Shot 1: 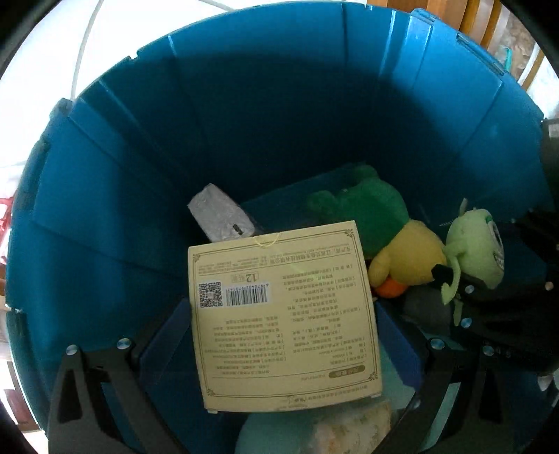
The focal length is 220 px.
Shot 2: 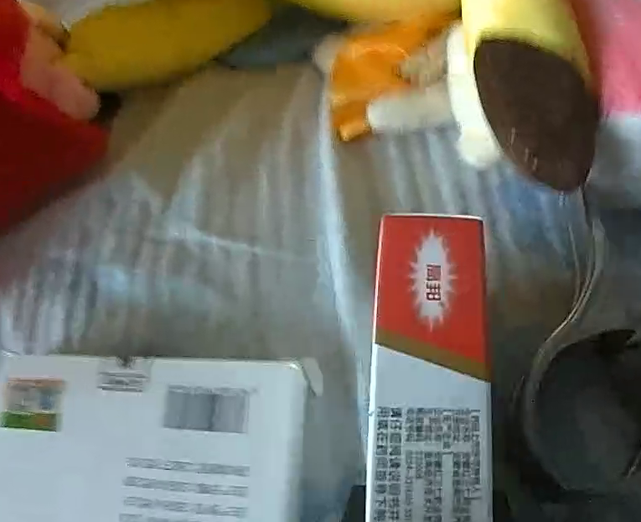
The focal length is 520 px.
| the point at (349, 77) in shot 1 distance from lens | 8.0 inches |
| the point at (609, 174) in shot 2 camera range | 6.4 inches |
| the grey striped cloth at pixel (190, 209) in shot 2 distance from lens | 7.3 inches |
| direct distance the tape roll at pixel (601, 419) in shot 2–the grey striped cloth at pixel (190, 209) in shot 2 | 6.1 inches |
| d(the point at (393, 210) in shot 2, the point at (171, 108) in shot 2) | 4.5 inches |
